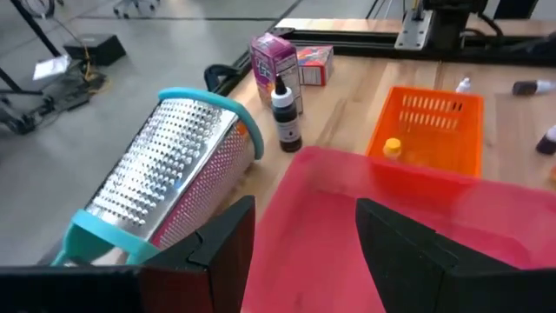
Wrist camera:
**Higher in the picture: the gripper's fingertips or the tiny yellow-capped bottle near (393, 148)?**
the tiny yellow-capped bottle near (393, 148)

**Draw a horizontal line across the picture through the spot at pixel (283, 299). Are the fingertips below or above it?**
above

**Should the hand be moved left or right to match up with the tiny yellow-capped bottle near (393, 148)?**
right

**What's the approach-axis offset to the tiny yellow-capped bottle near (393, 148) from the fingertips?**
19.9 cm

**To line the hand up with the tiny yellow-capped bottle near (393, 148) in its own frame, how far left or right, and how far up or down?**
right 11.3 cm and down 3.9 cm

